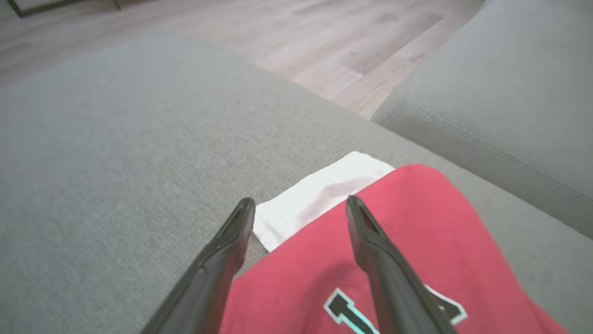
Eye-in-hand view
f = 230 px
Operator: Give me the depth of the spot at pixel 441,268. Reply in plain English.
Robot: Maybe 5.9 inches.
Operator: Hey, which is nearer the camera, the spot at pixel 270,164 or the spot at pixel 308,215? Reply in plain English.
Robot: Going with the spot at pixel 308,215.
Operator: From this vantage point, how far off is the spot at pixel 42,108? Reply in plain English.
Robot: The spot at pixel 42,108 sits about 10.0 inches away.
